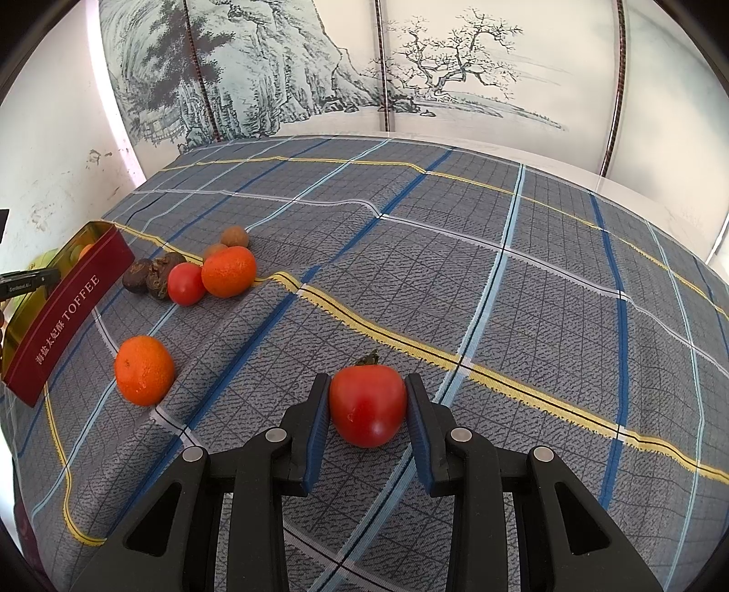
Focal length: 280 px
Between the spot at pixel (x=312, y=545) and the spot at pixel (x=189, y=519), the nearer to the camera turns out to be the spot at pixel (x=189, y=519).
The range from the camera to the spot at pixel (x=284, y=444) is 3 in.
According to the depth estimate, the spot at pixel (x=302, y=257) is 8 in from the camera.
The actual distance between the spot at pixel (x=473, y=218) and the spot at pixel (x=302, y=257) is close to 6 in.
